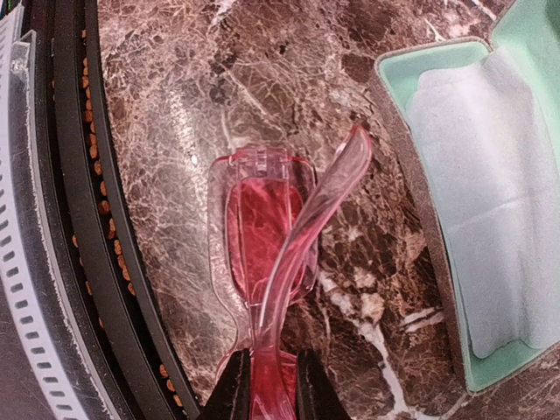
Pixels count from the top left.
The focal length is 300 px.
* **L/R offset from the fingertips to the light-blue cloth at pixel column 494, row 166:** 0.10 m to the right
* **gripper-frame offset to the red sunglasses at pixel column 265, row 229:** 0.00 m to the left, then 0.03 m up, then 0.05 m forward
* **approach-axis distance from the fingertips to the light-blue cloth at pixel column 494, row 166:** 0.05 m
